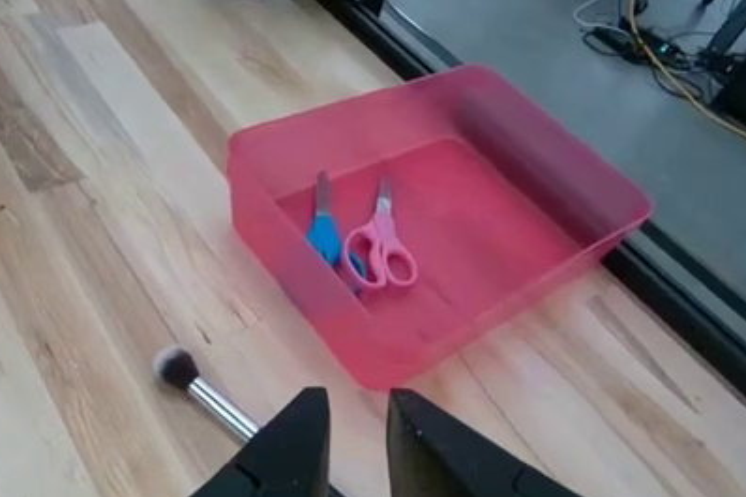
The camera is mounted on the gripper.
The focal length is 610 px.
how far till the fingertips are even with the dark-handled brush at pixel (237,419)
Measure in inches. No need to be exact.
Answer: 8
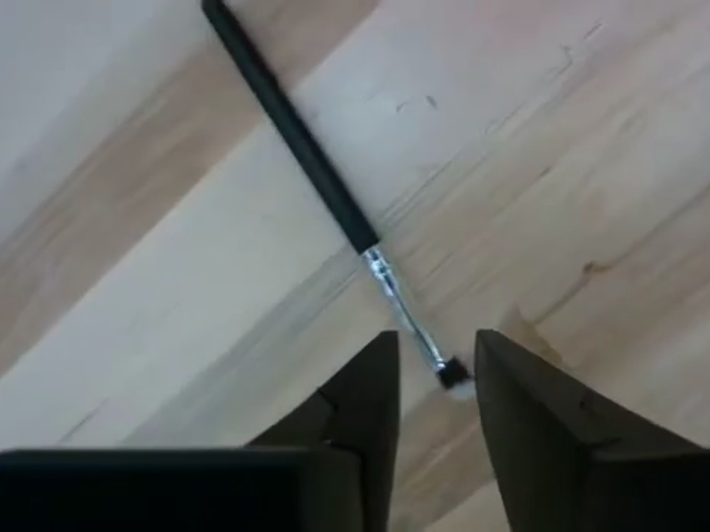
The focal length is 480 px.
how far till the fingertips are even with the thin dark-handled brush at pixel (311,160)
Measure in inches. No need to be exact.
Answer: 2
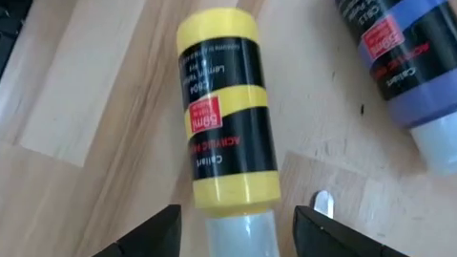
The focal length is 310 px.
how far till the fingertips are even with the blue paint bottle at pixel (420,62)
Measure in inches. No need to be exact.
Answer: 1
